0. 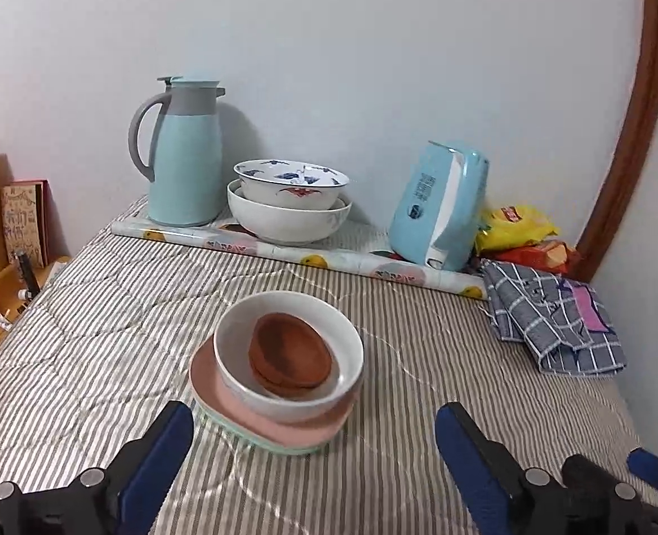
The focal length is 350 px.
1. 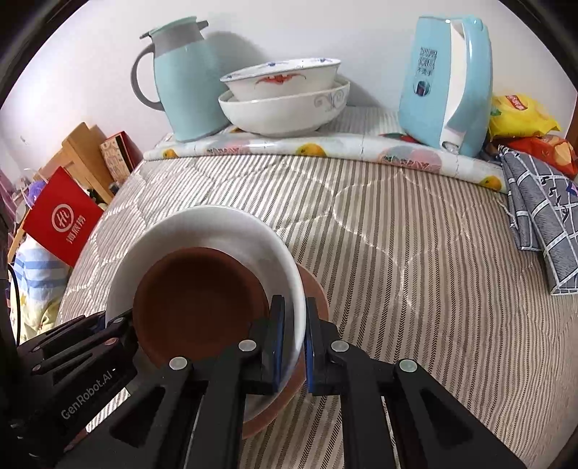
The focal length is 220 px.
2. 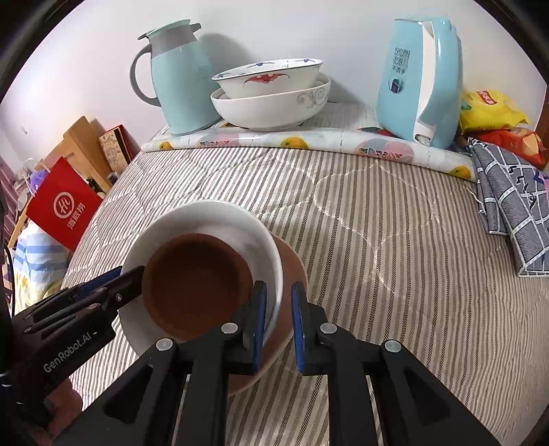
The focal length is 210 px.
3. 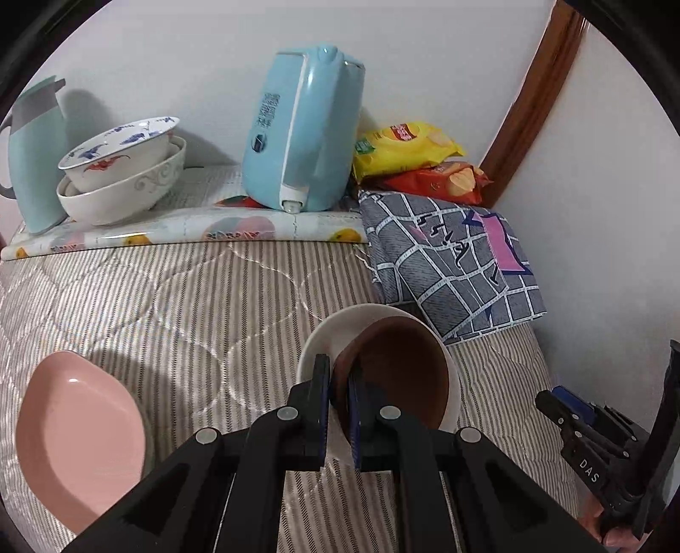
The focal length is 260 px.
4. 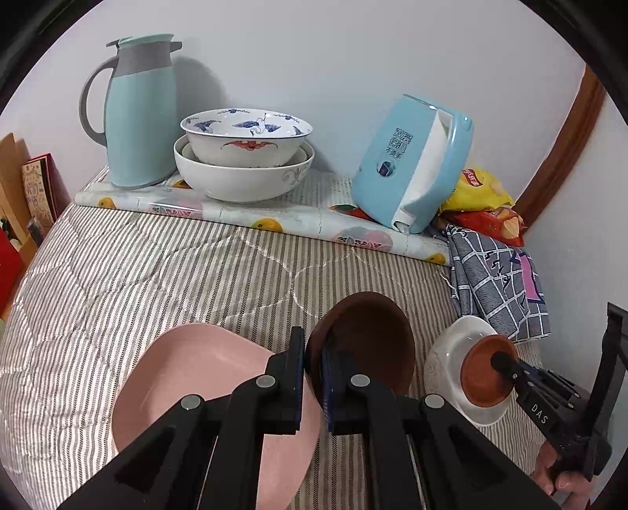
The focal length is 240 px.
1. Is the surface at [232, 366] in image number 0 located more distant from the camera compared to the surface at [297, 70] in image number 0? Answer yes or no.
no
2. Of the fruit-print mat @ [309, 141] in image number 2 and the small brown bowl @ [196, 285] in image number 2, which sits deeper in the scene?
the fruit-print mat
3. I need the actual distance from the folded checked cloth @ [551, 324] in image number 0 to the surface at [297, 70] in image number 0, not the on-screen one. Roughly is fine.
567 mm
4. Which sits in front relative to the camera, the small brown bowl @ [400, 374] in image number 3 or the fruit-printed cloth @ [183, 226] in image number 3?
the small brown bowl
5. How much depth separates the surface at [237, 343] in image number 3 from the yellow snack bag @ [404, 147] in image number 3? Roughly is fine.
113 mm
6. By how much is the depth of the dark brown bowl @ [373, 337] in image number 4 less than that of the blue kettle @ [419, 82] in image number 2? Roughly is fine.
51 mm
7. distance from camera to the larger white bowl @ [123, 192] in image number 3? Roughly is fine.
188 mm
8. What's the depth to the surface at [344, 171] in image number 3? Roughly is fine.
301 mm
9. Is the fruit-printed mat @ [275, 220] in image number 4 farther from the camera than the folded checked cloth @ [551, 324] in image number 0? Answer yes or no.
no
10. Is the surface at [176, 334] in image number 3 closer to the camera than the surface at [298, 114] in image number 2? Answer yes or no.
yes
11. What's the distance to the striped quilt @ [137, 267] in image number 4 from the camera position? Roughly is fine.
223 mm
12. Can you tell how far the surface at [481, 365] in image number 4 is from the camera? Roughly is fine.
179 mm
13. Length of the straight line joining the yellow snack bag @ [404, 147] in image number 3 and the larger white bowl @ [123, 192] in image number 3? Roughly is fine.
364 mm
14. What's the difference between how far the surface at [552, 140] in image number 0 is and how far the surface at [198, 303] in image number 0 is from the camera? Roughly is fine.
175 mm
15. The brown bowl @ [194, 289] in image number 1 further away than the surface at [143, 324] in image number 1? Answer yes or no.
yes
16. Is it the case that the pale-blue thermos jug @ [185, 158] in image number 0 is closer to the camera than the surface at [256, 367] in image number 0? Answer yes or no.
no
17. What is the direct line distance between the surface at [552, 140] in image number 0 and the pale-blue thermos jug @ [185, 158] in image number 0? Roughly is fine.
683 mm
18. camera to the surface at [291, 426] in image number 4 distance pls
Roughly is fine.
63 mm
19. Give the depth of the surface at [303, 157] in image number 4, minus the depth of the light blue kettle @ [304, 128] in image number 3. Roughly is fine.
121 mm
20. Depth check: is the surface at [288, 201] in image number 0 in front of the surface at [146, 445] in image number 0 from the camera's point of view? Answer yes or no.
no
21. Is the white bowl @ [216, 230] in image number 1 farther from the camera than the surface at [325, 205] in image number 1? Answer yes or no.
no
